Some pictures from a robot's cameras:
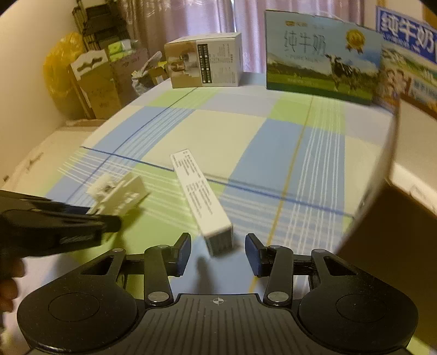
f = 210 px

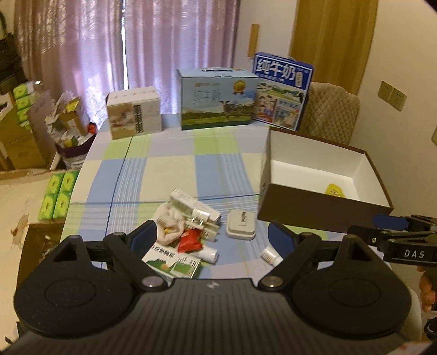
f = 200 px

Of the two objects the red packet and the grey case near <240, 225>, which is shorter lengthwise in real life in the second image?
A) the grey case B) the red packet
B

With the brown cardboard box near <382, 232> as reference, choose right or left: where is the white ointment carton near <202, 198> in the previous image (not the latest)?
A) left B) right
A

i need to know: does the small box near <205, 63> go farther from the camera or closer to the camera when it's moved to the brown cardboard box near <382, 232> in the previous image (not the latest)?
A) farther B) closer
B

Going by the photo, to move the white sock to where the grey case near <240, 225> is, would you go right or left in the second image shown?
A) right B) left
A

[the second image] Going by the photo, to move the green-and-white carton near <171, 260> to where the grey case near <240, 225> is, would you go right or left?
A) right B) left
A

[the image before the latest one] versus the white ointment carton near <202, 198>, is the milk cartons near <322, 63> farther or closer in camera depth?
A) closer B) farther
B

